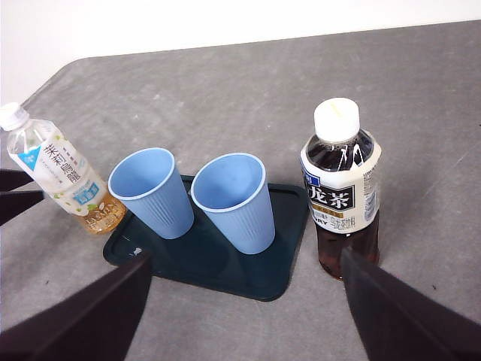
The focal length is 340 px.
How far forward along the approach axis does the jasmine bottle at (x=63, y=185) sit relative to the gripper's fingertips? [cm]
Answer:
28.9
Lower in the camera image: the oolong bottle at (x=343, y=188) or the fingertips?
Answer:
the fingertips
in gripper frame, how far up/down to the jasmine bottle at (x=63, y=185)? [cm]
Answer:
down 8.8
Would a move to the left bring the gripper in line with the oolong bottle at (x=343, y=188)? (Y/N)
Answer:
N
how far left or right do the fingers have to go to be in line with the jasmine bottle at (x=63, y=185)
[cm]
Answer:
left 22.8
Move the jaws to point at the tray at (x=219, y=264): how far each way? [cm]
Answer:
left 3.4, down 17.3
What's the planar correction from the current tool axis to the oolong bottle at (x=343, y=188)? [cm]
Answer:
right 7.1, down 2.5
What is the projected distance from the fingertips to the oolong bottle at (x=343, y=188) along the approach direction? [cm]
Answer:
12.7
